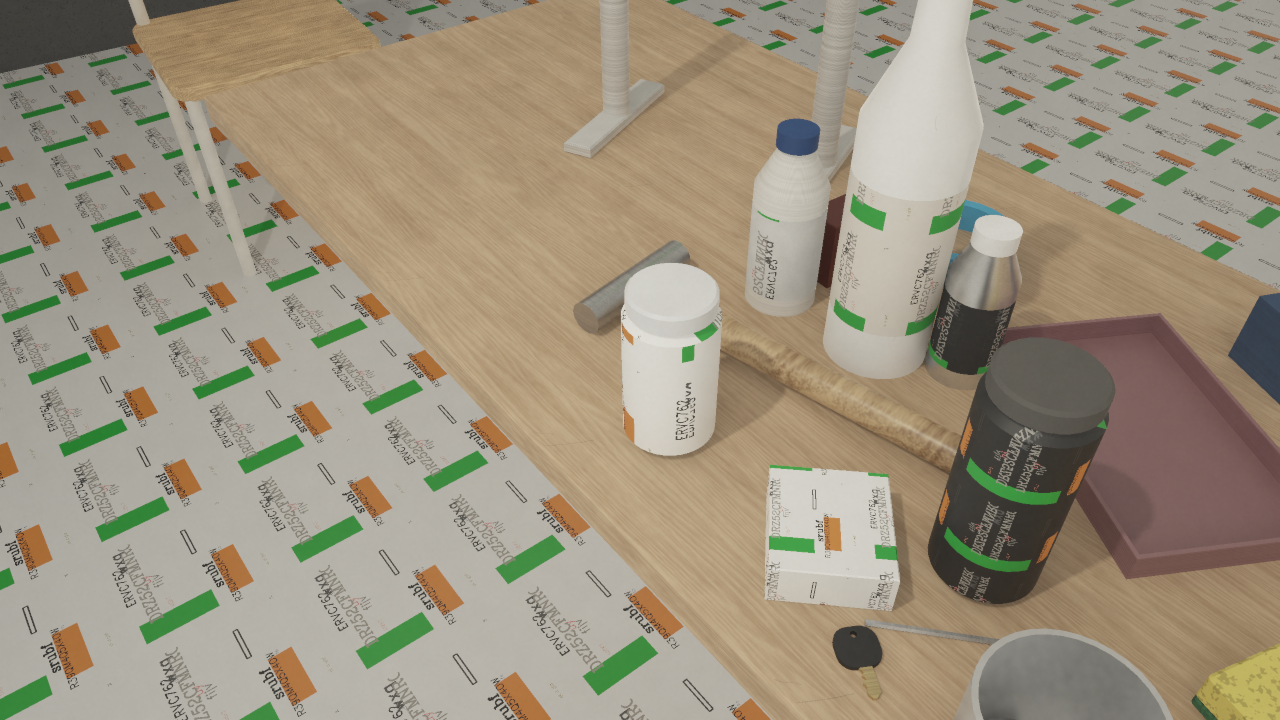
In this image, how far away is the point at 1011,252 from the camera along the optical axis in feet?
2.023

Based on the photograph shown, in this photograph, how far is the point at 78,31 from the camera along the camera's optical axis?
3.063m

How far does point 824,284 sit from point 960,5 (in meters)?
0.276

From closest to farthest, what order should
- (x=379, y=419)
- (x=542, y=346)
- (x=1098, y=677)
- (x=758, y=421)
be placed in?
(x=1098, y=677)
(x=758, y=421)
(x=542, y=346)
(x=379, y=419)

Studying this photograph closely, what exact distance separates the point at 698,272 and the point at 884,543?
19.4 centimetres

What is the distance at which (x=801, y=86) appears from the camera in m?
1.049

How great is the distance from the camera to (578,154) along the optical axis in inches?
36.78

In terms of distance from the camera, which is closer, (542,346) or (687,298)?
(687,298)

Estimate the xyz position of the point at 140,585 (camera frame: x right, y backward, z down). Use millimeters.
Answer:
(-815, -1557, 368)

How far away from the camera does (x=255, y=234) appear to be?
7.618ft

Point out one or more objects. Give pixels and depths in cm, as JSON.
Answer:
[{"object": "hammer", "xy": [790, 370], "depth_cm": 66.9}]

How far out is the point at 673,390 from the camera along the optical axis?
1.933ft

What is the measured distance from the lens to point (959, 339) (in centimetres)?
65.7

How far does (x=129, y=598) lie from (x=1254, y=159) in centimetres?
284.2

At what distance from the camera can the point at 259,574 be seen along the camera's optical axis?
61.90 inches

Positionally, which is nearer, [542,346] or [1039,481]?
[1039,481]

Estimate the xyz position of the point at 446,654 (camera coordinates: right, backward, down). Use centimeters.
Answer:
(-29.6, -146.0, 45.0)

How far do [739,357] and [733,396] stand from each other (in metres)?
0.033
